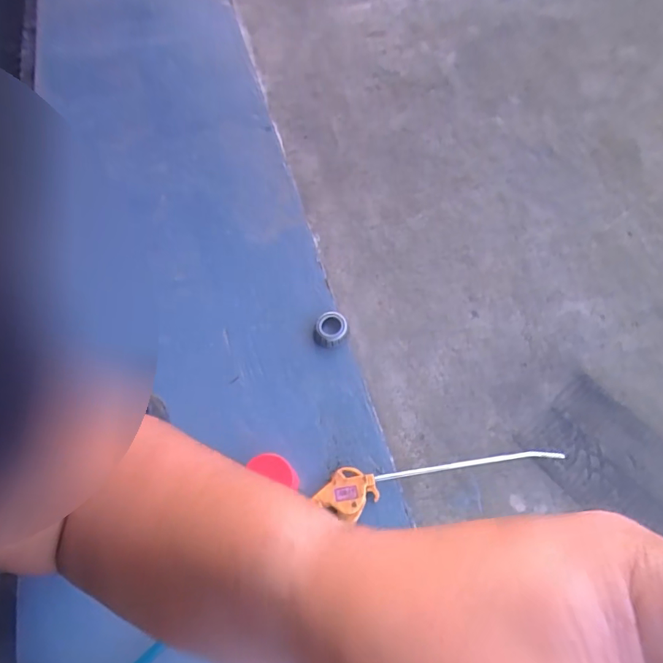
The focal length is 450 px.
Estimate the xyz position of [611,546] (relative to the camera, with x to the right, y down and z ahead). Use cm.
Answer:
(7.0, 5.4, 11.3)

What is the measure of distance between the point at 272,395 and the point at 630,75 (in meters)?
0.989

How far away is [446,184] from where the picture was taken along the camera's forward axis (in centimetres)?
82.9

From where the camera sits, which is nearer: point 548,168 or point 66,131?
point 548,168

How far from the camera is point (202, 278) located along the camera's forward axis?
75.3 centimetres

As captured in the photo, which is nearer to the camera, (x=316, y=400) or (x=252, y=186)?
(x=316, y=400)

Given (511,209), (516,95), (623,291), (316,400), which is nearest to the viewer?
(316,400)

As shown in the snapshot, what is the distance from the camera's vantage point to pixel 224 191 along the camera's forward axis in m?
0.855

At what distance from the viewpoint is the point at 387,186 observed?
0.829m

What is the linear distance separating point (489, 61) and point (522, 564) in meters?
1.136

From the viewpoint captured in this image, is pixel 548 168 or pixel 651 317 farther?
pixel 548 168

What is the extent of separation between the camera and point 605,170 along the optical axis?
2.707 feet

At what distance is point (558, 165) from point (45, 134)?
42.04 inches

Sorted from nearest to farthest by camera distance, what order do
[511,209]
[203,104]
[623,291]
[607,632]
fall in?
[607,632]
[623,291]
[511,209]
[203,104]

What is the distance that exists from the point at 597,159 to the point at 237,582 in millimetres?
954

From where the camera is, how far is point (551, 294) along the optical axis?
0.702 meters

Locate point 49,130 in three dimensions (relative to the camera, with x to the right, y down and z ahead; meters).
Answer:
(-0.623, -0.444, 0.993)

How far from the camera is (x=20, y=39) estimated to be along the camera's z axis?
1.117 metres

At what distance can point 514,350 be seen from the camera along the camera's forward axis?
659 millimetres

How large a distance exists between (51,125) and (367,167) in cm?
71.6

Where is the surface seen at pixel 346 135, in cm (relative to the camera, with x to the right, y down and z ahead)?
(3.1, -39.8, 91.5)

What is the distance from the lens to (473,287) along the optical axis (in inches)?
28.77

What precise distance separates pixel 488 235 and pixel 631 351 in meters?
0.284
